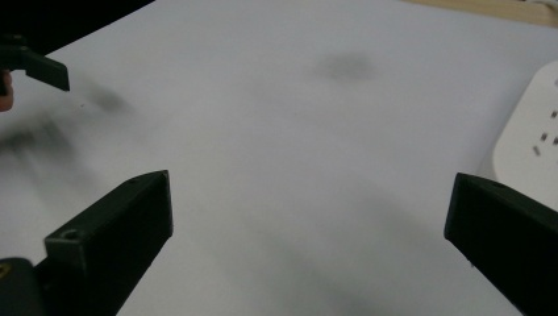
Between the point at (286, 41) and the point at (473, 63), the one more in the foreground is the point at (473, 63).
Measured in 3D, the distance from the point at (213, 303) to the point at (141, 61) is 13 inches.
Comparing the point at (308, 224) and the point at (404, 119), the more distant object is the point at (404, 119).
The distance from the camera to the point at (141, 61) minus the distance to the point at (303, 253) comes out to 8 inches.
